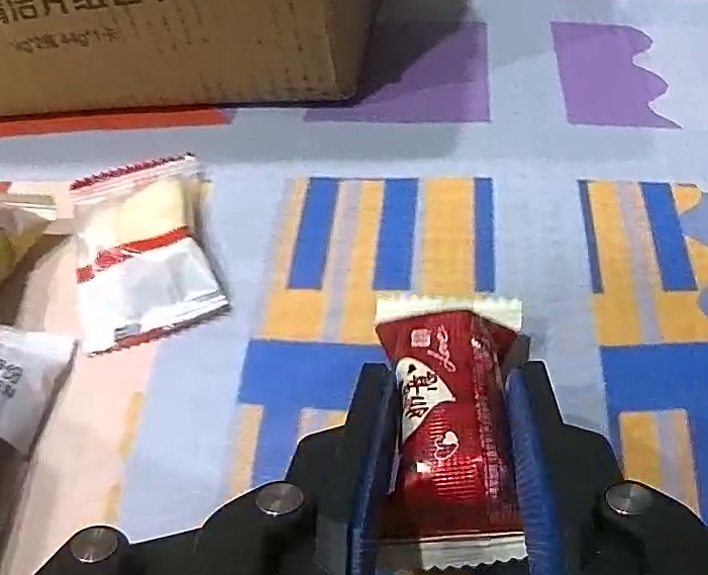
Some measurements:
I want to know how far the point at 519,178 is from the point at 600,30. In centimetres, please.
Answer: roughly 9.0 centimetres
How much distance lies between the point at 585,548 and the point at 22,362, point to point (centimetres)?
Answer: roughly 14.5 centimetres
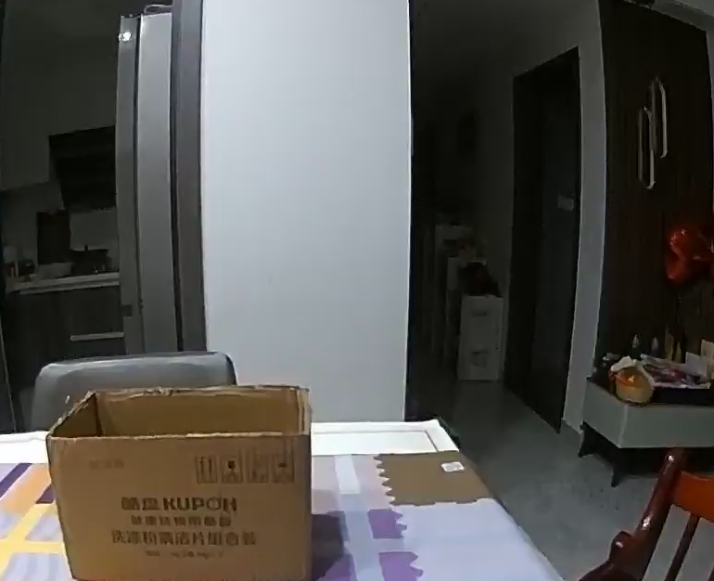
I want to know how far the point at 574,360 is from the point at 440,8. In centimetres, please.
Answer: roughly 228.9 centimetres
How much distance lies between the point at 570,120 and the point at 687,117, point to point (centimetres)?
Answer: roughly 65.1 centimetres
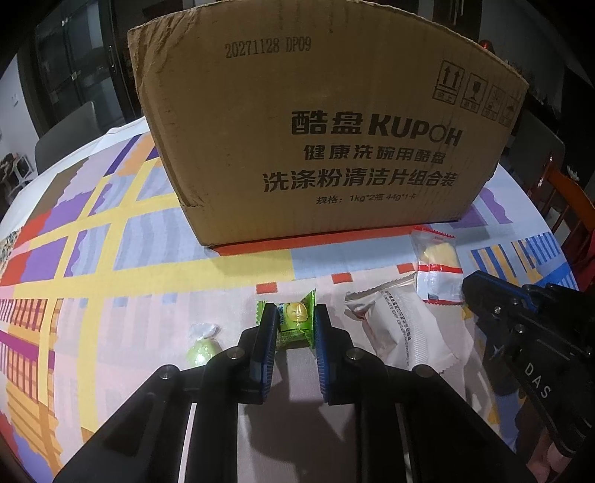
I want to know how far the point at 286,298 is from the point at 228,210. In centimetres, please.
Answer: roughly 6.4 centimetres
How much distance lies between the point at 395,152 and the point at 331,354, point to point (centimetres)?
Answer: roughly 10.7 centimetres
